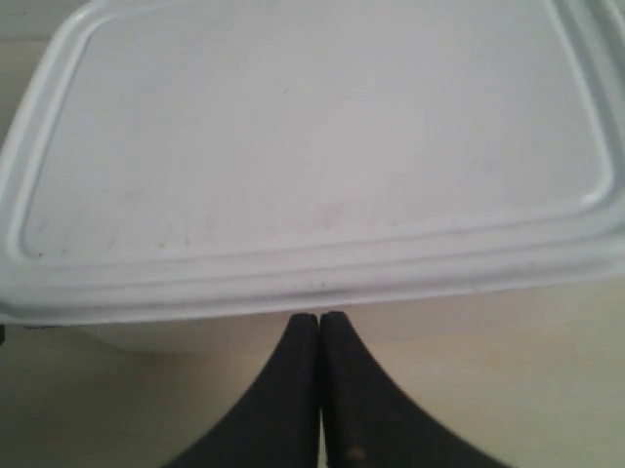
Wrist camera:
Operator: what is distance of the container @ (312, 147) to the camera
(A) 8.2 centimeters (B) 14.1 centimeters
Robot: (B)
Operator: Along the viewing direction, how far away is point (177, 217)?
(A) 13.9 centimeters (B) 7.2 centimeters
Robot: (A)
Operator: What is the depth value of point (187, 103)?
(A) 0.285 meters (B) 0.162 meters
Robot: (B)
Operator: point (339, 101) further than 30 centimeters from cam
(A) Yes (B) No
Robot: (B)
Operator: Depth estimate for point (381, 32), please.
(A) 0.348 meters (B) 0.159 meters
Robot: (B)
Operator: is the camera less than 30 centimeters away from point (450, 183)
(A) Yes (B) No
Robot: (A)
